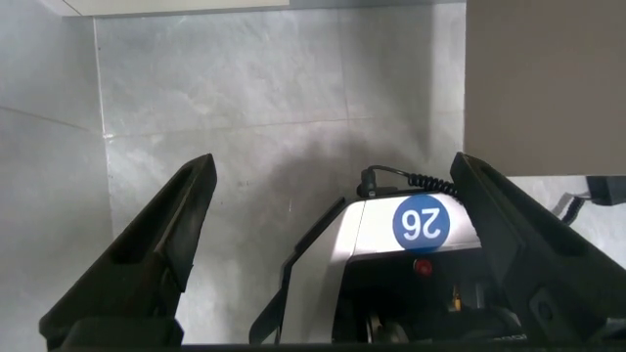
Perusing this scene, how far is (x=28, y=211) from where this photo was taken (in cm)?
50.7

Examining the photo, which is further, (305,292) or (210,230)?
(210,230)

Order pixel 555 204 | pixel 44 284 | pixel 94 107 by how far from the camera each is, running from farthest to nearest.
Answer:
pixel 555 204 > pixel 94 107 > pixel 44 284

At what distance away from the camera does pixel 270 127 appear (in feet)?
2.469

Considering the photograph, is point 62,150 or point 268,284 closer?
point 62,150

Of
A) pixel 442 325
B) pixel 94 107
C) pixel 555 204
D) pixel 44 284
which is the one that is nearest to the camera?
pixel 442 325

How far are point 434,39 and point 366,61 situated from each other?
0.184 m

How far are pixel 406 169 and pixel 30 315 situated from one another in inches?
30.28

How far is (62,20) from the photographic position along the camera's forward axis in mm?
602

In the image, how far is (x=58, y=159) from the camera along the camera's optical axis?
0.580 metres

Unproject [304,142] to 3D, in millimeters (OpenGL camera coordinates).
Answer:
(-14, 90, -761)

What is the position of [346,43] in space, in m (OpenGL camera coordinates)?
(0.087, 0.328, -0.764)

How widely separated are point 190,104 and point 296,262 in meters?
0.462

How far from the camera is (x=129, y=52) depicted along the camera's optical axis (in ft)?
2.347

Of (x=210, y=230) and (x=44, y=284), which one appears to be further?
(x=210, y=230)

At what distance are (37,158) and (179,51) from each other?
1.183 ft

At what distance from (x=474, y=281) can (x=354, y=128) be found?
416 millimetres

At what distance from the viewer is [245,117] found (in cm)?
74.7

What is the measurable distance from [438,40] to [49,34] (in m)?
0.820

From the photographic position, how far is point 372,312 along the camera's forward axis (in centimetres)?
51.4

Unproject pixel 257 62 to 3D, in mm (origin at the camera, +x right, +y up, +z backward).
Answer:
(-123, 276, -746)

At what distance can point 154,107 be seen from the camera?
731 mm

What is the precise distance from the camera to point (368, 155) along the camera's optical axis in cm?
77.7
